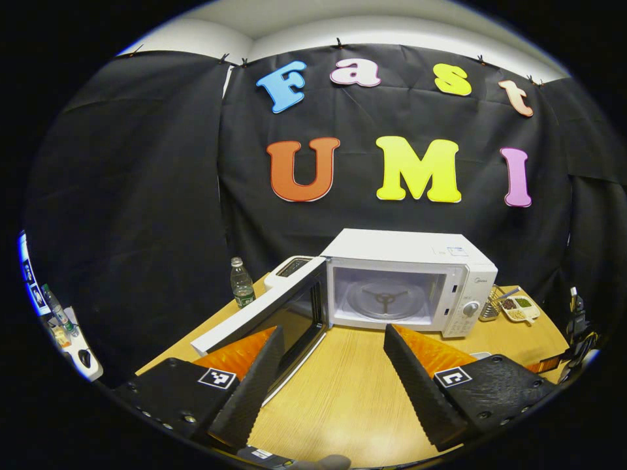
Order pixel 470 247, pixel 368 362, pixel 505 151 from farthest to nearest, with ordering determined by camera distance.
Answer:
1. pixel 505 151
2. pixel 470 247
3. pixel 368 362

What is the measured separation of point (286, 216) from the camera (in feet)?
2.772

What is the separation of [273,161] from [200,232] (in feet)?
1.475

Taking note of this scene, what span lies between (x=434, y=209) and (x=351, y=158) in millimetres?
389

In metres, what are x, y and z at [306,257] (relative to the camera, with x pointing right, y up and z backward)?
(-0.022, -0.080, -0.648)

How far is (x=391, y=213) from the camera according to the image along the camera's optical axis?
2.456ft

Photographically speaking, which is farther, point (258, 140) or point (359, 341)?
point (258, 140)

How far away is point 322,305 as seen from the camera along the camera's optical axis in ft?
1.531

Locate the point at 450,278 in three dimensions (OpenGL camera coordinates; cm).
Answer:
(29.0, -10.6, -36.6)

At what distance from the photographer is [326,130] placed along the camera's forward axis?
2.421 feet

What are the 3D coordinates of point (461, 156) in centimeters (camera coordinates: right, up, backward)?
(57.0, 36.2, -61.6)

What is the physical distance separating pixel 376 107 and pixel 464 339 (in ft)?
3.128

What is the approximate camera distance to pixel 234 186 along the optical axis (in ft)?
2.768

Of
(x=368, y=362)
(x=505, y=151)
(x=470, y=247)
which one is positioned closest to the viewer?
(x=368, y=362)

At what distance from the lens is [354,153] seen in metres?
0.733

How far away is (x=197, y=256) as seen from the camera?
787 millimetres

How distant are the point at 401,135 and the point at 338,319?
2.504 feet

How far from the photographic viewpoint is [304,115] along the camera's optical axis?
74.1cm

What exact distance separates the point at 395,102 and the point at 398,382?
1.025 meters

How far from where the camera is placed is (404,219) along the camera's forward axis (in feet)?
2.428

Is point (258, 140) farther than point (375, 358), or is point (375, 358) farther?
point (258, 140)

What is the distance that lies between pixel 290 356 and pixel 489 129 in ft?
3.702

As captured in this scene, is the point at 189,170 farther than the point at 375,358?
Yes
